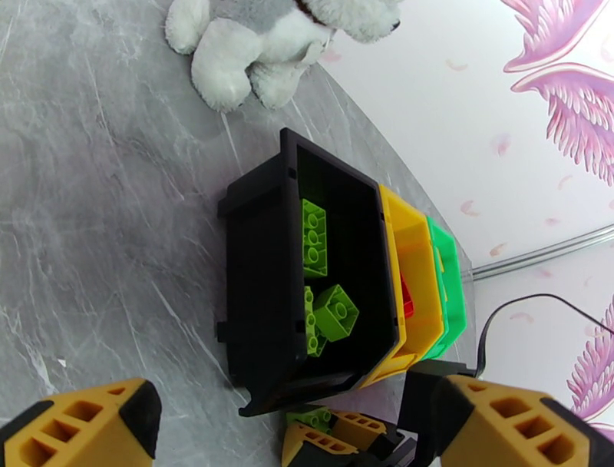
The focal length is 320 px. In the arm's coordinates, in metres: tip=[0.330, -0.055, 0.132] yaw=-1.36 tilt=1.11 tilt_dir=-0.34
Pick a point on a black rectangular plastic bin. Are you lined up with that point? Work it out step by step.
Black rectangular plastic bin: at (263, 331)
Going straight down, the gripper lands at: (151, 373)
Error right in the image ≈ 0.046 m
Error up in the image ≈ 0.030 m
Image right, in the arm's axes = (cos(yaw), sin(yaw)) = (cos(-1.36), sin(-1.36)) = (0.209, -0.978)
Image up, in the arm's axes = (-sin(yaw), cos(yaw)) = (0.978, 0.209)
Move = error right * image right + error up * image up = 0.046 * (0.209, -0.978) + 0.030 * (0.978, 0.209) = (0.039, -0.039) m
New position = tip + move = (0.330, -0.055) + (0.039, -0.039) = (0.369, -0.094) m
Length of the move = sqrt(0.039^2 + (-0.039)^2) = 0.055 m
Lined up (within 0.02 m)? 0.055 >= 0.02, so no
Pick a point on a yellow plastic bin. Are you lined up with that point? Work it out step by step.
Yellow plastic bin: at (410, 246)
Going straight down, the gripper lands at: (151, 373)
Error right in the image ≈ 0.267 m
Error up in the image ≈ 0.143 m
Image right, in the arm's axes = (cos(yaw), sin(yaw)) = (cos(-1.36), sin(-1.36)) = (0.209, -0.978)
Image up, in the arm's axes = (-sin(yaw), cos(yaw)) = (0.978, 0.209)
Move = error right * image right + error up * image up = 0.267 * (0.209, -0.978) + 0.143 * (0.978, 0.209) = (0.196, -0.231) m
New position = tip + move = (0.330, -0.055) + (0.196, -0.231) = (0.526, -0.286) m
Length of the move = sqrt(0.196^2 + (-0.231)^2) = 0.303 m
Lined up (within 0.02 m)? 0.303 >= 0.02, so no
